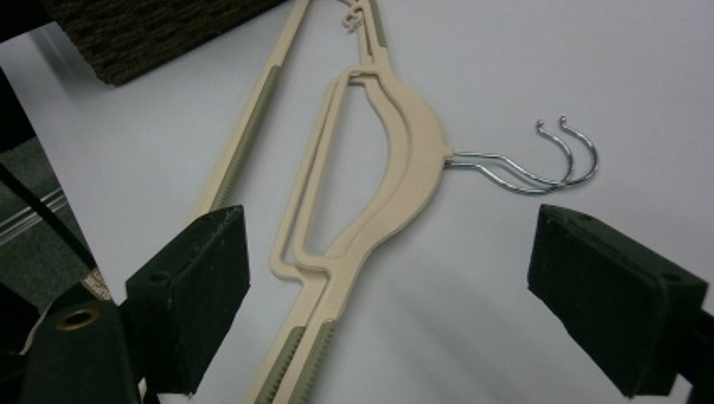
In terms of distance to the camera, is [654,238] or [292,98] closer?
[654,238]

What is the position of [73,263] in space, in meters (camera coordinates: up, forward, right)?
(-0.161, 0.945, -0.737)

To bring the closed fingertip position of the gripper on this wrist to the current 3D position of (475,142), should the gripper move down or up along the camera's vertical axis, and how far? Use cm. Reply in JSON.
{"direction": "up", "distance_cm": 4.1}

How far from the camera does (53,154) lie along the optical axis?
261mm

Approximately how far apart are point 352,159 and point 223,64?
0.16m

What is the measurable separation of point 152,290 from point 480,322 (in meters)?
0.13

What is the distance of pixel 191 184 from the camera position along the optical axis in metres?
0.23

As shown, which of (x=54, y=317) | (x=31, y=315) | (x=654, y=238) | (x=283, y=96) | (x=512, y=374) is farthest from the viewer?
(x=31, y=315)

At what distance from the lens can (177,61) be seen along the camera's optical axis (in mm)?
310

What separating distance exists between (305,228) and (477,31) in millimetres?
204

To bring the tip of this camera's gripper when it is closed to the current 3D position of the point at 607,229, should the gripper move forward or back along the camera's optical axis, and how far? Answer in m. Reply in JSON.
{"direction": "back", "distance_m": 0.031}

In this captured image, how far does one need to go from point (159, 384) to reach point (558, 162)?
204 millimetres

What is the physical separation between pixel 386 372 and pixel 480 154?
12.7 centimetres

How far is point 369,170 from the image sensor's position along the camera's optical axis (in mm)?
213

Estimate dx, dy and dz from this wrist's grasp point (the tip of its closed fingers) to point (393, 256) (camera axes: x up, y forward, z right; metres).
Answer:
(-0.020, 0.068, 0.009)

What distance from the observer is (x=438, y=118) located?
0.23 meters

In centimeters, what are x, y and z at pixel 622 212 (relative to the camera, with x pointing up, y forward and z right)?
(-0.5, 17.7, 12.9)

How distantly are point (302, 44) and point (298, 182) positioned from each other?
14.6 cm

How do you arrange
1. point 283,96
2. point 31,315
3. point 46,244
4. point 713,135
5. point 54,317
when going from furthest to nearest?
point 46,244 → point 31,315 → point 283,96 → point 713,135 → point 54,317

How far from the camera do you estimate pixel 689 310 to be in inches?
2.48

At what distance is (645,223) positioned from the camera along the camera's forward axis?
0.565 ft

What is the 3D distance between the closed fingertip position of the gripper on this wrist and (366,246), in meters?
0.07

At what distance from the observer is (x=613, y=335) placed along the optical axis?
0.241 feet

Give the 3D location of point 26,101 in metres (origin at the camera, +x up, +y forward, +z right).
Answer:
(0.084, 0.304, -0.276)

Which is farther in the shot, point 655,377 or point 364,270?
point 364,270

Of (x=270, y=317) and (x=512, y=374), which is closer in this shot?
(x=512, y=374)

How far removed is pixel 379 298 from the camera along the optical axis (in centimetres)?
16.8
